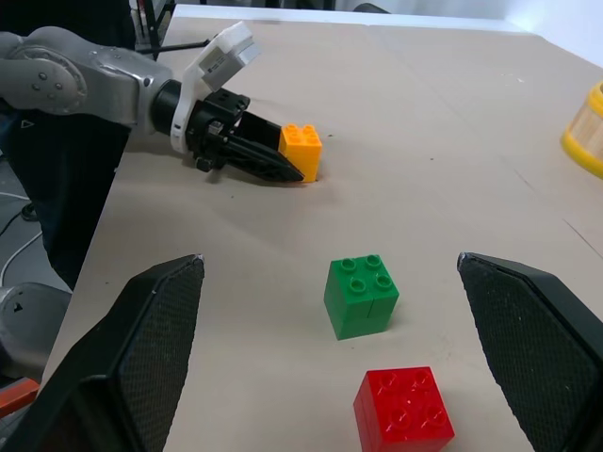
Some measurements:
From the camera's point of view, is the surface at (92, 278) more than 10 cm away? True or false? True.
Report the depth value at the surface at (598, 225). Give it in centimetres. The surface at (598, 225) is at a depth of 31.9 cm.
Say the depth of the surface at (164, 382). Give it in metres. The surface at (164, 382) has a depth from the camera of 0.072 m.
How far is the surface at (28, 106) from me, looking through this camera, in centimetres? The z-distance from the camera to the surface at (28, 106) is 29.9 cm.
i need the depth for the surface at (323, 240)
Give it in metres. The z-distance from the camera to the surface at (323, 240) is 0.277 m.
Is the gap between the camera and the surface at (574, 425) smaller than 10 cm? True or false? True.
